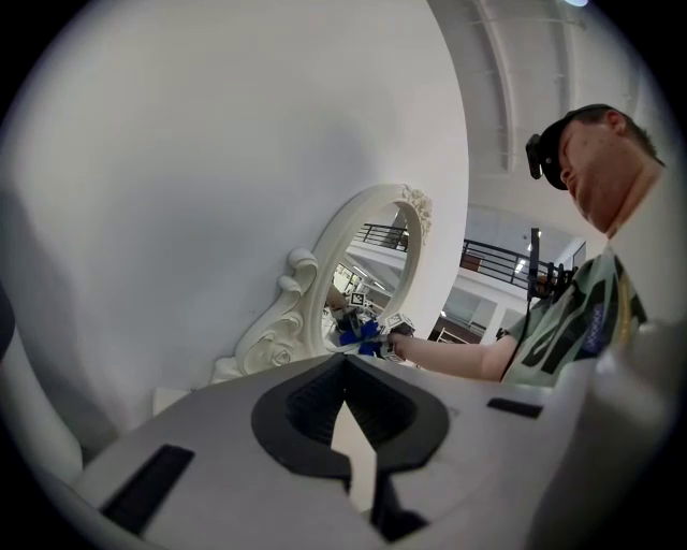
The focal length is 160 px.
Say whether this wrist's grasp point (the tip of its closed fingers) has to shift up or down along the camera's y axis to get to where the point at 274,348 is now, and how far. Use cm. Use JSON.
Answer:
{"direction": "down", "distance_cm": 11.3}

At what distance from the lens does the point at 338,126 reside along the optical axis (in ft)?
0.973

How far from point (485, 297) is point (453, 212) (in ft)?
10.096

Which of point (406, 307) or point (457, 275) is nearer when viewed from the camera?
point (406, 307)

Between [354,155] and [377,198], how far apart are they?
12.4 cm

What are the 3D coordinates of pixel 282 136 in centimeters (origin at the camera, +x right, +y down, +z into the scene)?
(-11.2, -25.6, 24.0)

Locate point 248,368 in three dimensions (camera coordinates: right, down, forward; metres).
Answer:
(-0.205, 0.207, 0.295)

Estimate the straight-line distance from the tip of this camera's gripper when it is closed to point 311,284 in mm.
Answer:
248

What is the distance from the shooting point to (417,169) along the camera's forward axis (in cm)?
54.4

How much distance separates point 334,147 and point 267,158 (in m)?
0.157

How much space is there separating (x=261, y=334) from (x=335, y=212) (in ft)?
1.049

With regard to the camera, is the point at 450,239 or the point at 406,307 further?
the point at 450,239

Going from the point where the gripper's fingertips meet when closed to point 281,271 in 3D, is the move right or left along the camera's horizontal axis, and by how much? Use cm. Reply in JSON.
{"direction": "left", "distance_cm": 13.7}

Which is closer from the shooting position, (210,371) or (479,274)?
(210,371)

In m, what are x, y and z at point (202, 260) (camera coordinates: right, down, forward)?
(-0.238, -0.023, 0.225)

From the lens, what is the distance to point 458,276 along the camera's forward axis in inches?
130.72

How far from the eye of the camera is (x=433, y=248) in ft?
2.882

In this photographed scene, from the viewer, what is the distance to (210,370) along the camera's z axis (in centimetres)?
27.2

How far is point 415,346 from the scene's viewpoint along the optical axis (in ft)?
1.402

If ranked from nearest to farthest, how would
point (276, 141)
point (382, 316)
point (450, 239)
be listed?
point (276, 141) < point (382, 316) < point (450, 239)

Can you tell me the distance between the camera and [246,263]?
28.0 centimetres

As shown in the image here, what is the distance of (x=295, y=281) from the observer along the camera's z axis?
334 mm

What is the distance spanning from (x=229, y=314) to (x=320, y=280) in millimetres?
201

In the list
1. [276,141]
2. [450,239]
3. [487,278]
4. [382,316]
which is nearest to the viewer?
[276,141]

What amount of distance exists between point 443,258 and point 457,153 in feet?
2.566

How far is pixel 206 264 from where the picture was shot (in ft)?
0.759

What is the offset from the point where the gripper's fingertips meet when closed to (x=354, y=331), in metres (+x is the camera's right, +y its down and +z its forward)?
(0.034, 0.147, 0.438)
